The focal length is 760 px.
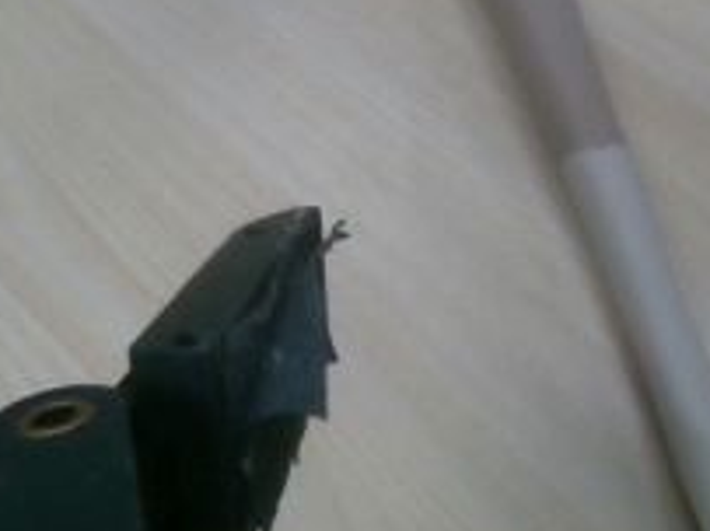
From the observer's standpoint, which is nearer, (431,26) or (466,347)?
(466,347)

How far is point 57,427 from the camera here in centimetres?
6.9

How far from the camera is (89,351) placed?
0.590ft

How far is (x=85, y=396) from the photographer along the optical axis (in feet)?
0.235

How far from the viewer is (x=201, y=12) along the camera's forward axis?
209mm

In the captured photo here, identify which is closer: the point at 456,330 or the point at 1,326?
the point at 456,330

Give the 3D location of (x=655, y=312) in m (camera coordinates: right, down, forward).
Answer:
(0.064, 0.010, 0.155)

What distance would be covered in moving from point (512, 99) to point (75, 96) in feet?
0.367

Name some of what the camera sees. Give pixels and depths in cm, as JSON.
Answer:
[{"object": "wooden spoon", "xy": [568, 117], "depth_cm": 17.1}]

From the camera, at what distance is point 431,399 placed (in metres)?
0.161

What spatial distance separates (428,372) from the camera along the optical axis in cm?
16.3

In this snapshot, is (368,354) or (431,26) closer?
(368,354)

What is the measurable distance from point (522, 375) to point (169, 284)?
82 millimetres

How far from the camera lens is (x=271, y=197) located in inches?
7.30

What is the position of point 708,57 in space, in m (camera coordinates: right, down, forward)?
(0.089, -0.052, 0.177)

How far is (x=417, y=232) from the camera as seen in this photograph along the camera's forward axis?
175 mm

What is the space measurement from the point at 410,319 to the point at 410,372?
0.012 m
